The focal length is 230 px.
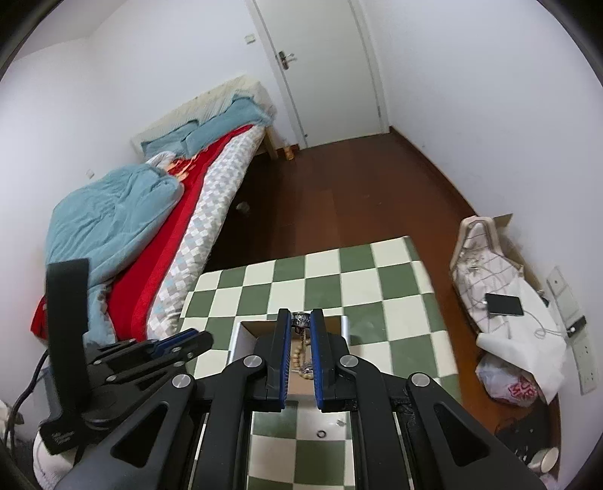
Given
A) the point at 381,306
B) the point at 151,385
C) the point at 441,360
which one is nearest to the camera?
the point at 151,385

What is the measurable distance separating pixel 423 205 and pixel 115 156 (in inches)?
116.55

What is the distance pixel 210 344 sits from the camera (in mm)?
200

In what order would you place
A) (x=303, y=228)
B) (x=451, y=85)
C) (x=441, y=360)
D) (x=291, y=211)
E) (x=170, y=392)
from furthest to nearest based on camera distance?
(x=291, y=211) → (x=303, y=228) → (x=451, y=85) → (x=441, y=360) → (x=170, y=392)

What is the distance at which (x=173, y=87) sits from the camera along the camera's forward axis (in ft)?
5.256

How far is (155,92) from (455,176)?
2732 millimetres

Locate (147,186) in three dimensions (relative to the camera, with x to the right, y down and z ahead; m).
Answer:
(-0.671, -0.309, 0.828)

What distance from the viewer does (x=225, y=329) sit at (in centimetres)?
46.2

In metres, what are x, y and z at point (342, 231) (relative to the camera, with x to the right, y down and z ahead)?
(0.226, -0.135, 1.234)

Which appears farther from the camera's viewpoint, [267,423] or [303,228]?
[303,228]

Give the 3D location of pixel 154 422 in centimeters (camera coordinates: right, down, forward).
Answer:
(-4.4, 5.0, 4.6)

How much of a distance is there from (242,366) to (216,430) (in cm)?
3.0

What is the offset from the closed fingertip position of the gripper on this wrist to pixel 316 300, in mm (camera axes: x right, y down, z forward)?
(32, 50, 324)

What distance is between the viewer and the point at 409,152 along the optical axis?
1.650m

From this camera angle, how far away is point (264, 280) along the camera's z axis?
0.528 meters

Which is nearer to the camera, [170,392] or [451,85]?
[170,392]

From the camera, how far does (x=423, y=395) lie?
0.055m

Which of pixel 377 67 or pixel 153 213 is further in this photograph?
pixel 377 67

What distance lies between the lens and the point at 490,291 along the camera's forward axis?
21.55 inches

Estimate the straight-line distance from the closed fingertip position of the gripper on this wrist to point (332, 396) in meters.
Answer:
0.066

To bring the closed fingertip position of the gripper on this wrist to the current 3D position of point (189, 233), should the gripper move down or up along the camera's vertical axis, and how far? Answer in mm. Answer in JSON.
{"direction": "up", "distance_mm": 117}

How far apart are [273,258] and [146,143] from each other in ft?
6.962

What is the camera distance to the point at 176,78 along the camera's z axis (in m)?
1.535

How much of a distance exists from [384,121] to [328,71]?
0.747 m

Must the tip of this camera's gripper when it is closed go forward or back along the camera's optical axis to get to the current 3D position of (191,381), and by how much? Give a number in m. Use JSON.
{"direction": "back", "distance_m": 0.066}

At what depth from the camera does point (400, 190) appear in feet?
4.398

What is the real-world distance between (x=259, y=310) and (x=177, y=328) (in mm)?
229
